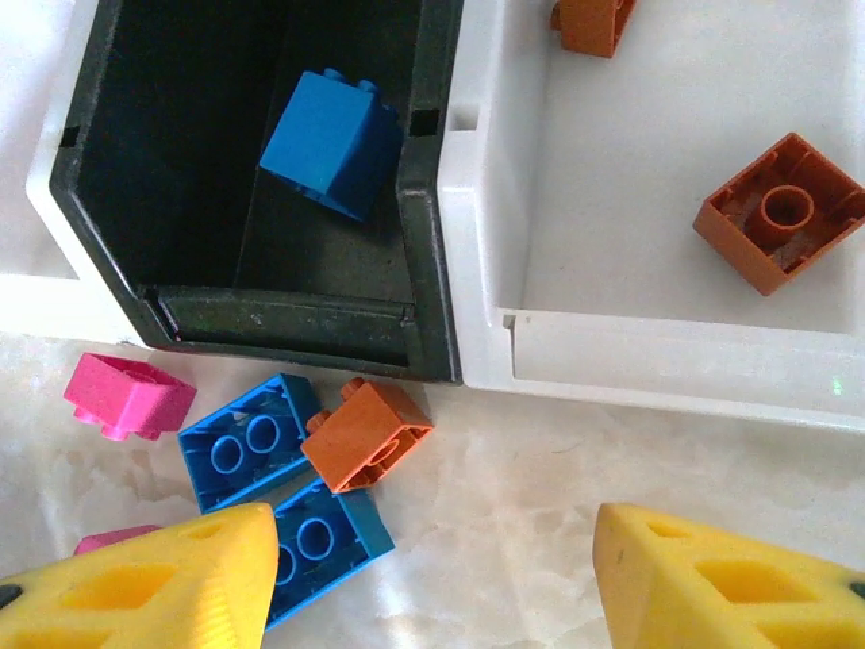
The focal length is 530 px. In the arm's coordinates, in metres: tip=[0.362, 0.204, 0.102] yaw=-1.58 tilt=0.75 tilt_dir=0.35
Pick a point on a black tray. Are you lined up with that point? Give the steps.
Black tray: pixel (220, 262)
Spot straight below the gripper: (519, 496)
Offset right in the image ≈ -0.113 m
Offset up in the image ≈ 0.090 m
Image right, in the arm's axes = (cos(yaw), sin(yaw)) = (cos(-1.58), sin(-1.58)) = (-0.009, -1.000)
Image up, in the arm's axes = (-sin(yaw), cos(yaw)) = (1.000, -0.009)
Move = offset right × image right + offset up × image up = -0.113 × (-0.009, -1.000) + 0.090 × (1.000, -0.009) = (0.091, 0.112) m
Target = tip + move = (0.362, 0.204) + (0.091, 0.112) = (0.453, 0.316) m
Distance to move = √(0.091² + 0.112²) = 0.144 m
Lined up (within 0.02 m)? 0.144 ≥ 0.02, so no
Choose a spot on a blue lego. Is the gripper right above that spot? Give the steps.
Blue lego: pixel (241, 452)
Spot straight below the gripper: (519, 496)
Offset right in the image ≈ -0.093 m
Offset up in the image ≈ 0.015 m
Image right, in the arm's axes = (cos(yaw), sin(yaw)) = (cos(-1.58), sin(-1.58)) = (-0.009, -1.000)
Image up, in the arm's axes = (-sin(yaw), cos(yaw)) = (1.000, -0.009)
Move = offset right × image right + offset up × image up = -0.093 × (-0.009, -1.000) + 0.015 × (1.000, -0.009) = (0.016, 0.093) m
Target = tip + move = (0.362, 0.204) + (0.016, 0.093) = (0.378, 0.297) m
Distance to move = √(0.016² + 0.093²) = 0.094 m
Lined up (within 0.02 m)? 0.094 ≥ 0.02, so no
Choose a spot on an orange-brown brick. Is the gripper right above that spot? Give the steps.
Orange-brown brick: pixel (358, 442)
Spot straight below the gripper: (519, 496)
Offset right in the image ≈ -0.043 m
Offset up in the image ≈ 0.018 m
Image right, in the arm's axes = (cos(yaw), sin(yaw)) = (cos(-1.58), sin(-1.58)) = (-0.009, -1.000)
Image up, in the arm's axes = (-sin(yaw), cos(yaw)) = (1.000, -0.009)
Move = offset right × image right + offset up × image up = -0.043 × (-0.009, -1.000) + 0.018 × (1.000, -0.009) = (0.018, 0.043) m
Target = tip + move = (0.362, 0.204) + (0.018, 0.043) = (0.380, 0.247) m
Distance to move = √(0.018² + 0.043²) = 0.047 m
Lined up (within 0.02 m)? 0.047 ≥ 0.02, so no
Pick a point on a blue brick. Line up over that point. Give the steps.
Blue brick: pixel (334, 534)
Spot straight below the gripper: (519, 496)
Offset right in the image ≈ -0.056 m
Offset up in the image ≈ -0.011 m
Image right, in the arm's axes = (cos(yaw), sin(yaw)) = (cos(-1.58), sin(-1.58)) = (-0.009, -1.000)
Image up, in the arm's axes = (-sin(yaw), cos(yaw)) = (1.000, -0.009)
Move = offset right × image right + offset up × image up = -0.056 × (-0.009, -1.000) + (-0.011) × (1.000, -0.009) = (-0.010, 0.056) m
Target = tip + move = (0.362, 0.204) + (-0.010, 0.056) = (0.352, 0.260) m
Distance to move = √((-0.010)² + 0.056²) = 0.057 m
Lined up before moving (within 0.02 m)? 0.057 ≥ 0.02, so no
